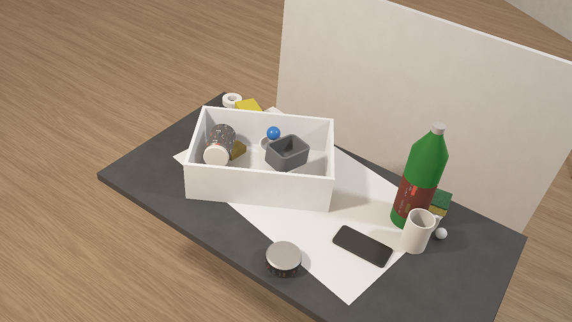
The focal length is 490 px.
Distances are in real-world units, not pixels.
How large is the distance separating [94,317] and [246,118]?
936 mm

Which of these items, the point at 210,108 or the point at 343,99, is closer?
the point at 210,108

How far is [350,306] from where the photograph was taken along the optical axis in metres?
1.104

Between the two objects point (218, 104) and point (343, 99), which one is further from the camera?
point (343, 99)

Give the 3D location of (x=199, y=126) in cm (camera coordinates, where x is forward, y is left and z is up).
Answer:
(135.5, 23.7, 9.5)

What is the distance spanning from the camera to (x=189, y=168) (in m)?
1.239

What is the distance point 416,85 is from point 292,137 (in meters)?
0.574

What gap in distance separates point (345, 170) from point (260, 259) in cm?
41.1

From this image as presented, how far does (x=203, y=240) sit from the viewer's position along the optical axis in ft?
3.972

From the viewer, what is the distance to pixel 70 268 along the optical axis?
1895 mm

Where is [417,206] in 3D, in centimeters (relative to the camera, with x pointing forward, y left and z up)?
(122.5, -32.7, -11.2)

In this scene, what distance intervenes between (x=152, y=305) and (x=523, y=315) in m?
1.407

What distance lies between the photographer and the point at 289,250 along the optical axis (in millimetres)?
1162

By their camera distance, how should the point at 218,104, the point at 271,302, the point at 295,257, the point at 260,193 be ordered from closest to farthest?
the point at 295,257 < the point at 260,193 < the point at 218,104 < the point at 271,302

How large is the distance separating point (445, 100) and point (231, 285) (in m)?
1.036

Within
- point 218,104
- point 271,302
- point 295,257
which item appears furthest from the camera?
point 271,302

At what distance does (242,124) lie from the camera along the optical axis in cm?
145.2

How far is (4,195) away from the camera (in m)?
2.150

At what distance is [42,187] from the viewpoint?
2202 millimetres

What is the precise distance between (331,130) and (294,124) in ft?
0.389

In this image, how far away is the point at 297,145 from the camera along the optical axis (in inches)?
52.63

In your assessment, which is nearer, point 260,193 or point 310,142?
point 260,193

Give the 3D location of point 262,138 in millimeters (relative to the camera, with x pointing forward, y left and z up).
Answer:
(1390, 66, 62)
